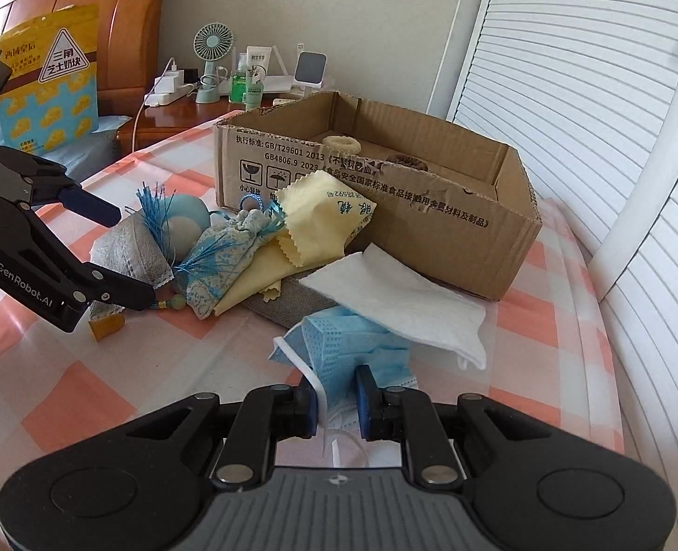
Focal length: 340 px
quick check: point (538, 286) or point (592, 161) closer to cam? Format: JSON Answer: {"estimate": "point (538, 286)"}
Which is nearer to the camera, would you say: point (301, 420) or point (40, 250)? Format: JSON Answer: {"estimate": "point (301, 420)"}
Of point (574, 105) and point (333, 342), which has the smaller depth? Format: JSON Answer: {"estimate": "point (333, 342)"}
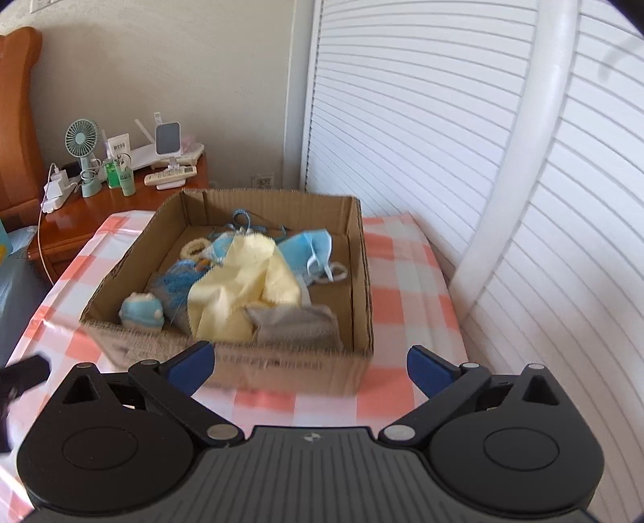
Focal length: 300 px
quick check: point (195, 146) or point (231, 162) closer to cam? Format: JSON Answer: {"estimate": "point (195, 146)"}
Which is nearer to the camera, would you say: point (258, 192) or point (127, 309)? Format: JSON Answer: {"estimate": "point (127, 309)"}
